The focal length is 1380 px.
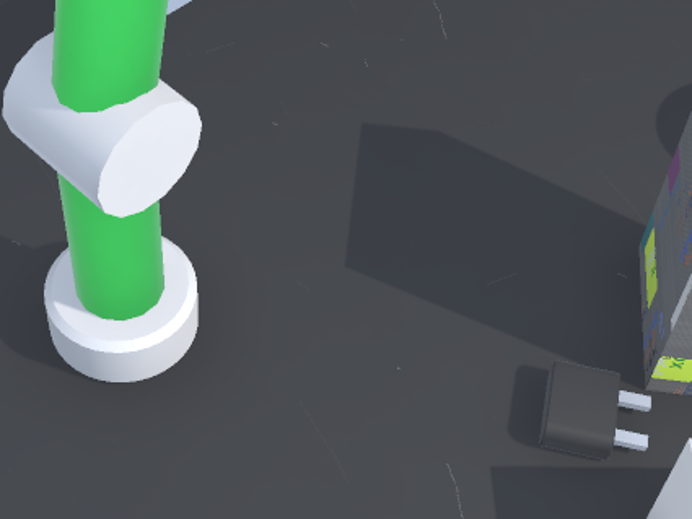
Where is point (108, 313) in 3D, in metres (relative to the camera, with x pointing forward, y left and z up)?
(0.656, 0.114, -0.026)

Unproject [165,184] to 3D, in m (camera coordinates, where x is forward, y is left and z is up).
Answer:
(0.587, 0.077, 0.032)

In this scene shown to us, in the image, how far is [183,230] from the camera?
73.9 centimetres

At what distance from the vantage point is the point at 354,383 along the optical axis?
0.689m

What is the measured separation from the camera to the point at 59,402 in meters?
0.671

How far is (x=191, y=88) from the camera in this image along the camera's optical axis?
80.1 cm

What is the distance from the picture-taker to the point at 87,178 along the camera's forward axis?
55.2cm

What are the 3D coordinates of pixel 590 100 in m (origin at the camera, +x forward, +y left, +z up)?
(0.815, -0.141, 0.093)

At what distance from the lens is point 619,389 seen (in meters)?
0.677

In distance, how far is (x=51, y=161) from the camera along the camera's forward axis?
1.869 ft

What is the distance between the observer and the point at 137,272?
63.4 cm

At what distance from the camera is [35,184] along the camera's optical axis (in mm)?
751
